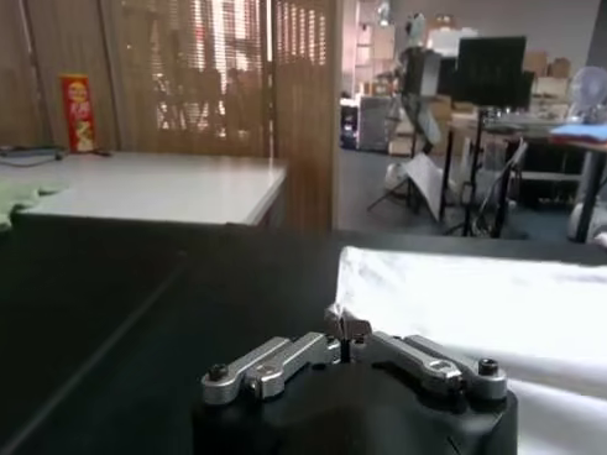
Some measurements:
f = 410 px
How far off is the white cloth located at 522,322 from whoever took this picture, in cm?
35.9 centimetres.
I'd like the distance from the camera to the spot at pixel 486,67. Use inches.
It's about 79.0 inches away.
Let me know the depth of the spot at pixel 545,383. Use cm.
Close to 28.4 centimetres.
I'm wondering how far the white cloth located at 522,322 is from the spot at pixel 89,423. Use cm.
The distance is about 35.0 centimetres.
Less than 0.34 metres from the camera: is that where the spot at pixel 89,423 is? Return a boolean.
True
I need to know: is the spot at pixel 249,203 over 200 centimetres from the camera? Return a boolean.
False
